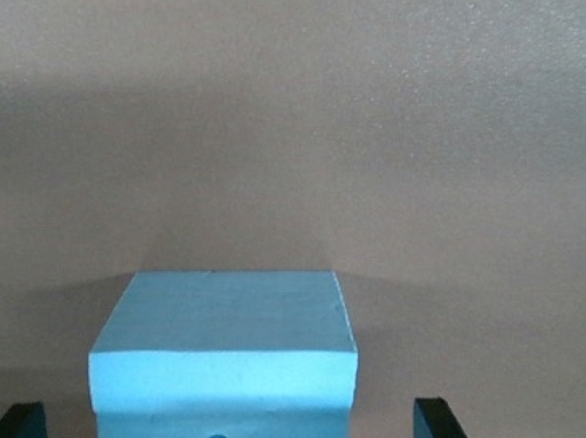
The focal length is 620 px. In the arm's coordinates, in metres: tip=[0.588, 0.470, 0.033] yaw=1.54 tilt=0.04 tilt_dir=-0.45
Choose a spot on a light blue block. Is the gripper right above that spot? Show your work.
Light blue block: at (223, 371)
Where the gripper would land: (230, 411)
Gap right in the image ≈ 0.001 m
Gap up in the image ≈ 0.025 m
Image right, in the arm's axes = (cos(yaw), sin(yaw)) = (cos(1.54), sin(1.54)) = (0.031, 1.000)
Image up, in the arm's axes = (-sin(yaw), cos(yaw)) = (-1.000, 0.031)
Move = gap right × image right + gap up × image up = 0.001 × (0.031, 1.000) + 0.025 × (-1.000, 0.031) = (-0.025, 0.002) m
New position = tip + move = (0.588, 0.470) + (-0.025, 0.002) = (0.563, 0.472) m
Distance to move = √((-0.025)² + 0.002²) = 0.025 m
Lined up (within 0.02 m)? 0.025 ≥ 0.02, so no
